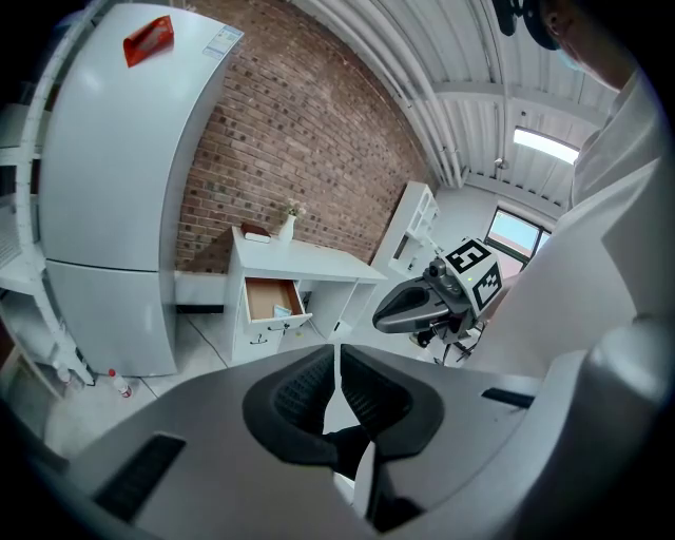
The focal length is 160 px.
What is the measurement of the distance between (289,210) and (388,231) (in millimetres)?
1642

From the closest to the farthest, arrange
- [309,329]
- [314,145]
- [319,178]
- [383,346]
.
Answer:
1. [314,145]
2. [319,178]
3. [309,329]
4. [383,346]

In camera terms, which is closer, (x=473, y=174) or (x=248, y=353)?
(x=248, y=353)

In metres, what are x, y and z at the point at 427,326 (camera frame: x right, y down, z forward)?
(0.126, 0.081, 0.206)

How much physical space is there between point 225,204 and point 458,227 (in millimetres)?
3757

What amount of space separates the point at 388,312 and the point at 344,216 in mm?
1720

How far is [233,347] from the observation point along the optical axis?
35.50 inches

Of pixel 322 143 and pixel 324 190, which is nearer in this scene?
pixel 322 143

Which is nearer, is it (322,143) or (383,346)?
(322,143)

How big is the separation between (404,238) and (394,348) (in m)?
1.947

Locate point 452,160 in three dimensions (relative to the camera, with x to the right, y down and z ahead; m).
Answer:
(1.795, -1.735, 1.922)

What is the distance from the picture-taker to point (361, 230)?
210.4cm

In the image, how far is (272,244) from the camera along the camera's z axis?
1.103 meters

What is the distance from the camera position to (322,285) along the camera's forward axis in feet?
5.733

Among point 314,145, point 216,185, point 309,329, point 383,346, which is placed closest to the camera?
point 216,185

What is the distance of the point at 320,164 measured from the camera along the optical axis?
1298 millimetres

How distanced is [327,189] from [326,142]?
0.438 meters

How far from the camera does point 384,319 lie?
0.219 metres

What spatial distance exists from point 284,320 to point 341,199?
1391 mm

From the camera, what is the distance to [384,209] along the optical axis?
2.186 m

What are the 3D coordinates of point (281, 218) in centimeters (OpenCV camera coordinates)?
(-52.5, -45.8, 134.3)

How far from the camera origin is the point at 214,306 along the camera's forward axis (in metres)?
1.250

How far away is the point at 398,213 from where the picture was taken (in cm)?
224.3
